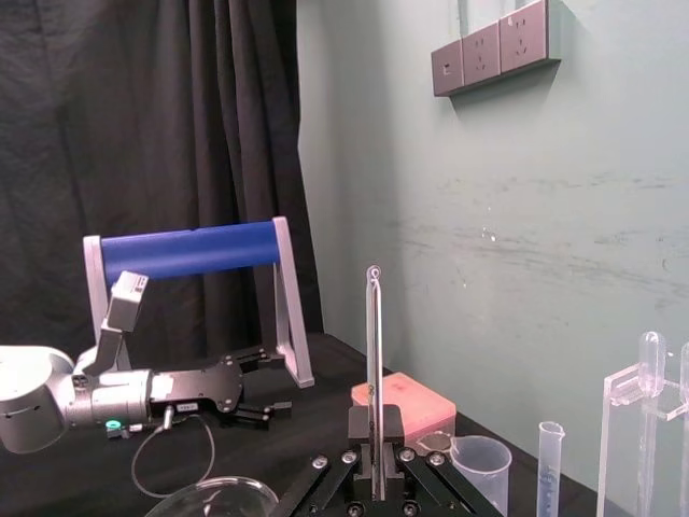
Camera-to-point [154, 284] range, in cm? Number only. 122.0
So how far is point [124, 115] from point [154, 284], in cm? Number only. 48.4
please estimate depth for point [613, 180]
[cm] Number only. 61.4
Between point [408, 305] and point [181, 109], what's the distance, in cm? Number only. 82.2
What's the depth to point [408, 305], in cm? Number only. 113.2
